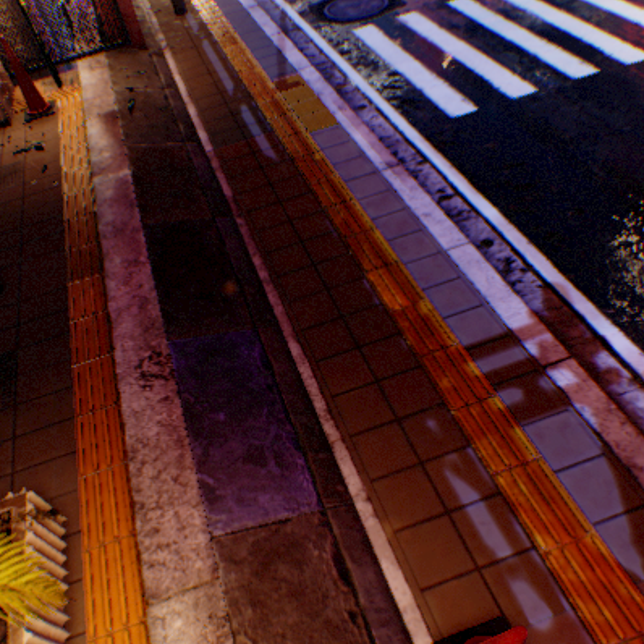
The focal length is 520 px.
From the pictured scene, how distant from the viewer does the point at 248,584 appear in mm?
2530

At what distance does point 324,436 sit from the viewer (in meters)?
3.36

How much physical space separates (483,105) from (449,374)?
165 inches

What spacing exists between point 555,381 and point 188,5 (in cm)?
948

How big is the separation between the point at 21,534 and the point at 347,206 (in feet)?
12.6

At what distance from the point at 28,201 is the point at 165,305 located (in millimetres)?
2622

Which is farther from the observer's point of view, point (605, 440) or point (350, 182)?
point (350, 182)

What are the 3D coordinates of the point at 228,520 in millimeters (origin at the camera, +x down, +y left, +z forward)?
(1132, 531, 2789)

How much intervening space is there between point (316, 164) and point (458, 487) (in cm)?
381

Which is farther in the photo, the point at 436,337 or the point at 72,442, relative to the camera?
the point at 436,337

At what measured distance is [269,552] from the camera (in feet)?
8.79

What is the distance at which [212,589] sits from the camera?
8.16 ft

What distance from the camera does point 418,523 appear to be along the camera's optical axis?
9.42 feet

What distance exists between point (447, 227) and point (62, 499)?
12.1 ft

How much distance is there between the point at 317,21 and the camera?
356 inches

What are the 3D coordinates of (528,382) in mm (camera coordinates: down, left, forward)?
(424, -1359, 3477)

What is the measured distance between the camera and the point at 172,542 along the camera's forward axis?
269 centimetres

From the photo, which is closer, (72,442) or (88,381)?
(72,442)

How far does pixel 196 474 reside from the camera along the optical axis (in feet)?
9.75

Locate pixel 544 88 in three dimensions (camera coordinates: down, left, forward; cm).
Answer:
(-266, -258, 662)

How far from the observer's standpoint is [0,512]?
2500mm

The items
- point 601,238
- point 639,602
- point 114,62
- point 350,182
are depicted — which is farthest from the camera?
point 114,62

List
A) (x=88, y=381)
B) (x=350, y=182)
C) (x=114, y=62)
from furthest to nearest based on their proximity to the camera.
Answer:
1. (x=114, y=62)
2. (x=350, y=182)
3. (x=88, y=381)
